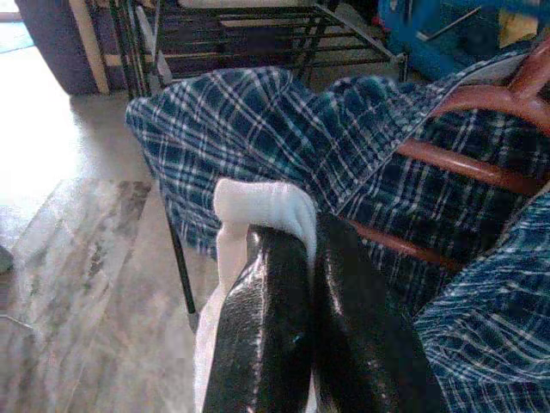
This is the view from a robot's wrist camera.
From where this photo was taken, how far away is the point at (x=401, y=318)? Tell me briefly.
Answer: The depth is 60 mm.
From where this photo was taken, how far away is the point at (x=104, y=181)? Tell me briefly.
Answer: The depth is 1055 mm.
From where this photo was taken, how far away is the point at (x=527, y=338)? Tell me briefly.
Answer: The depth is 187 mm.
